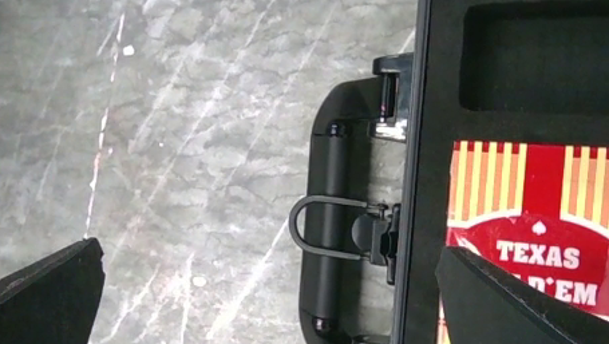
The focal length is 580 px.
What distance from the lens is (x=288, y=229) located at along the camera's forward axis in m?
0.281

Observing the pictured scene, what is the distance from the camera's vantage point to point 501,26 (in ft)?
0.794

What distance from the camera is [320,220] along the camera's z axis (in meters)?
0.279

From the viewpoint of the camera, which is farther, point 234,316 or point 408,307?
point 234,316

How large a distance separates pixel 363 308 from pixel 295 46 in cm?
13.9

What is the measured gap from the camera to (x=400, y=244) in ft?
0.772

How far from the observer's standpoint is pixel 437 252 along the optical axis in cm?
22.9

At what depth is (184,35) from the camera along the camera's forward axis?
1.087 feet

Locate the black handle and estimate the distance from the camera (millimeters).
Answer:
(332, 253), 274 millimeters

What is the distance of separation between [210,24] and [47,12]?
12.0 cm

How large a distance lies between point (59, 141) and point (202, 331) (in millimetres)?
151

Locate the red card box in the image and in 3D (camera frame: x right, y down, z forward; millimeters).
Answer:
(542,226), at (85, 20, 209)

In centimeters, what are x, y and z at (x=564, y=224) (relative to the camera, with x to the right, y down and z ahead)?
(9.2, 1.9, 20.7)

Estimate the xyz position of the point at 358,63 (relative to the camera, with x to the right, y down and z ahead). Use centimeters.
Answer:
(2.7, -5.5, 29.6)

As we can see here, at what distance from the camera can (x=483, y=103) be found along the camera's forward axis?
0.243m

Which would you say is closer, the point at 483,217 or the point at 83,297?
the point at 83,297

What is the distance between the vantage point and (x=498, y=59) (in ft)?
0.798

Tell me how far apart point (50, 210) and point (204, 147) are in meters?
0.120

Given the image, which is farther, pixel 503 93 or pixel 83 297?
pixel 503 93
